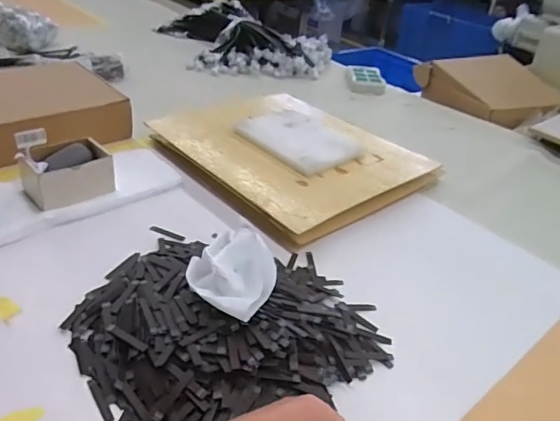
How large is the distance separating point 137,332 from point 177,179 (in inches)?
14.56

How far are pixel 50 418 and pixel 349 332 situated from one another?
1.423ft

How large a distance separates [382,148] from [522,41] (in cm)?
104.4

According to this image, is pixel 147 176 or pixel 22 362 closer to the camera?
pixel 22 362

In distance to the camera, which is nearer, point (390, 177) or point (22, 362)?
point (22, 362)

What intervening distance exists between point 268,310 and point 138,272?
0.611 ft

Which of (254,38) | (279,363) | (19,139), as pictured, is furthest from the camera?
(254,38)

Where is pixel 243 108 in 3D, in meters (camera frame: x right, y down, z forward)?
(-0.077, -0.217, 1.060)

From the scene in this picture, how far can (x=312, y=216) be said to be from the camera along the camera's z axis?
76.6 cm

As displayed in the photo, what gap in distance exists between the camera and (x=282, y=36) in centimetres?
142.7

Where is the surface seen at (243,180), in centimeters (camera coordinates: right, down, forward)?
(-6.1, -5.0, 82.4)

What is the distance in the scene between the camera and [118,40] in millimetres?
1560

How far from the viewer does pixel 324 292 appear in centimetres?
68.0

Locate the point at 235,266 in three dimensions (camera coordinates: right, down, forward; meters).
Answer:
(-0.056, 0.070, 0.622)

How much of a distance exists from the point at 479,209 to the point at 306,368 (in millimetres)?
563

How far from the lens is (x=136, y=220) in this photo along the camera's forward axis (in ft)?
2.691

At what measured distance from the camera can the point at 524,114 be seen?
4.108 feet

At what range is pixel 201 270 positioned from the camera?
24.40 inches

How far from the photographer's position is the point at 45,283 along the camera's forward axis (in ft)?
2.382

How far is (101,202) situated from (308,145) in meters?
0.383

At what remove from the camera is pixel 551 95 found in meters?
1.514

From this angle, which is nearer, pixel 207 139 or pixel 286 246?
pixel 286 246

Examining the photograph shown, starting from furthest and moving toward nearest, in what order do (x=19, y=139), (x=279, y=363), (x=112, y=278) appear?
(x=19, y=139) → (x=112, y=278) → (x=279, y=363)
